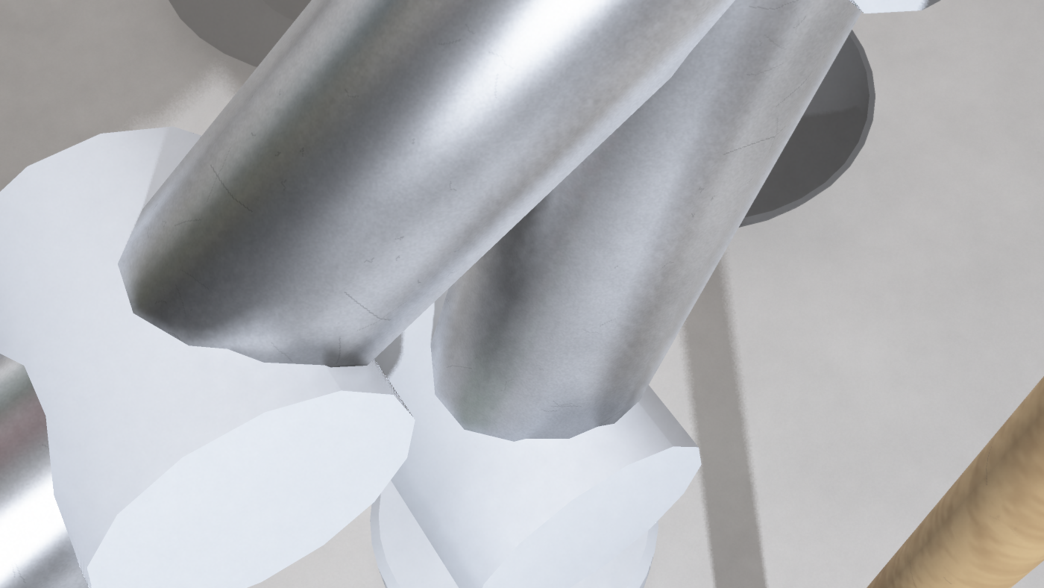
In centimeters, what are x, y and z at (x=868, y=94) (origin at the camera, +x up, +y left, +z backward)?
(9.9, -17.2, -55.5)

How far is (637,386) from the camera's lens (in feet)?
1.079

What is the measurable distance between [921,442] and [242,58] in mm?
400

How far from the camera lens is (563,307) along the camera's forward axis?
11.50 inches

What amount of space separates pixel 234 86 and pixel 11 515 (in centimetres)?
39.7

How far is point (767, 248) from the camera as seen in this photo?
564mm

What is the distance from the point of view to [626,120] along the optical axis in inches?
9.77

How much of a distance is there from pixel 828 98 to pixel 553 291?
1.125 ft

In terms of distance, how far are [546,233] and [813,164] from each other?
1.051ft

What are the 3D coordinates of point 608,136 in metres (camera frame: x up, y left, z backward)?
(0.035, -0.019, -0.245)

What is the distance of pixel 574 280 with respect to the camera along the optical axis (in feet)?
0.934

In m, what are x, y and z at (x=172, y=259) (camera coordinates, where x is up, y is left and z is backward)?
(0.008, 0.081, -0.259)

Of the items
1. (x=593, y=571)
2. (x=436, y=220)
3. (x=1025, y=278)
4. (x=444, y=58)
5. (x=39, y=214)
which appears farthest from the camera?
(x=1025, y=278)

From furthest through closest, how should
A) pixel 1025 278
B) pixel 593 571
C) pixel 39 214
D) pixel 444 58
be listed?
pixel 1025 278
pixel 593 571
pixel 39 214
pixel 444 58

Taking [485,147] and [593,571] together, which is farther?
[593,571]

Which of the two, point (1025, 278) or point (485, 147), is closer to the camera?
point (485, 147)

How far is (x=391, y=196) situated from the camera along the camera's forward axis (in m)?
0.236

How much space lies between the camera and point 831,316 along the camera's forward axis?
0.543 metres

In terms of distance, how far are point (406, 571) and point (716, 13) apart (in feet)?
0.946

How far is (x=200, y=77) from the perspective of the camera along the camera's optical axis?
62.8cm

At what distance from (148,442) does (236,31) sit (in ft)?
1.385

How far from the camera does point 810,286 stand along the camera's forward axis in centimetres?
55.2
